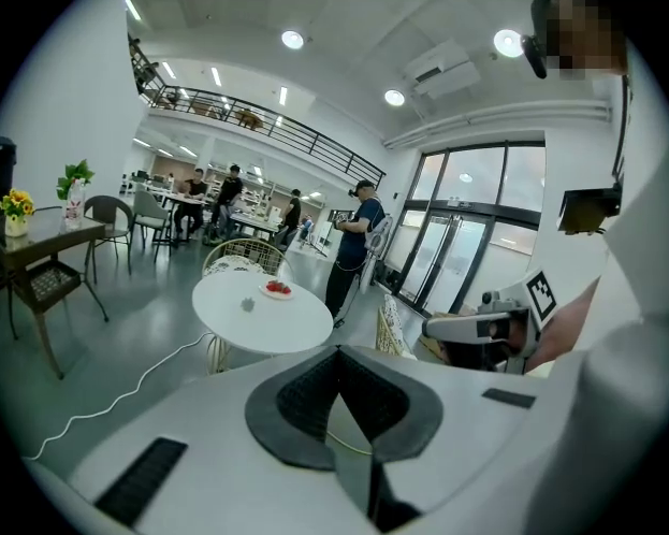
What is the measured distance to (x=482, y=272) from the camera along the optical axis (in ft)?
8.043

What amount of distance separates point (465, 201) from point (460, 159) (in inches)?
52.72

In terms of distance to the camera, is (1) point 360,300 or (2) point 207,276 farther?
(1) point 360,300

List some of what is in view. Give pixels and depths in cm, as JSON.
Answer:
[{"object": "plate", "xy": [276, 289], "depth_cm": 62.4}]

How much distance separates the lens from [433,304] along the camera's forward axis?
3185 millimetres

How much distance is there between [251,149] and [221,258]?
430.5cm

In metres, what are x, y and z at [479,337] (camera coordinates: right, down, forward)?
(0.171, 0.083, 0.144)

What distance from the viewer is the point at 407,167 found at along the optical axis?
4248 millimetres

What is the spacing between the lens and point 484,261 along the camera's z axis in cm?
244.4

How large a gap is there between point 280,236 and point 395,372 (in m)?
2.258

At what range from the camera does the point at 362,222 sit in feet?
4.595

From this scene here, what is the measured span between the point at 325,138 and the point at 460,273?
492.9 centimetres

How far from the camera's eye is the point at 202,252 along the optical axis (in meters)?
2.233

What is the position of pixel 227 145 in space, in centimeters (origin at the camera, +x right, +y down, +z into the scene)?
(-289.6, -330.1, 328.6)

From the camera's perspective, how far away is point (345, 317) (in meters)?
2.209

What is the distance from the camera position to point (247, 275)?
0.674 metres

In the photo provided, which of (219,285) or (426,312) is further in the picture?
(426,312)

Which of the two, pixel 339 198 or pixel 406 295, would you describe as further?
pixel 339 198
